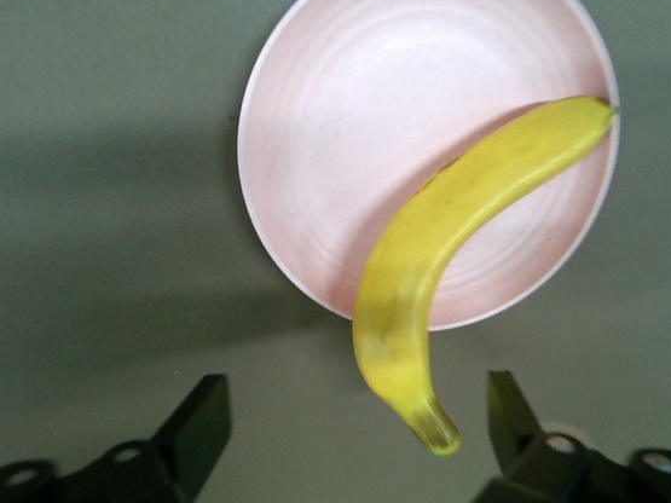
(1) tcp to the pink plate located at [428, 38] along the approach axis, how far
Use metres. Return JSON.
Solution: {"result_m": 0.077}
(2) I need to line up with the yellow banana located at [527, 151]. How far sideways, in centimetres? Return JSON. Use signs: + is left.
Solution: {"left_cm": -8.0}
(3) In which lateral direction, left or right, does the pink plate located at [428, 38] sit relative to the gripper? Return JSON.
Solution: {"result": "right"}
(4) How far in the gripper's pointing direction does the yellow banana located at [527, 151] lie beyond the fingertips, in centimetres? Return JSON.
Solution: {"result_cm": 7.7}
